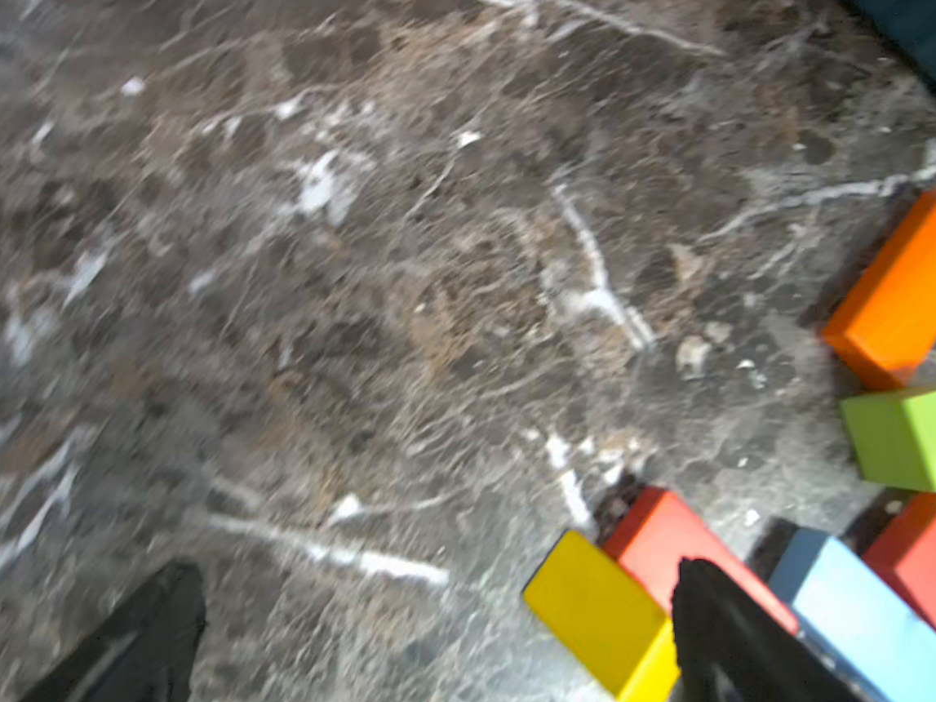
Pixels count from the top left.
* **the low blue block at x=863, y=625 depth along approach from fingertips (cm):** 5.3
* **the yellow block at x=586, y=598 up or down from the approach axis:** down
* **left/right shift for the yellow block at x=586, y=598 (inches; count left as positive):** -2.0
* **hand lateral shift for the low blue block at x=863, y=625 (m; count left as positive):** -0.148
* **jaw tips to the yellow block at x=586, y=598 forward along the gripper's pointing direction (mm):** 54
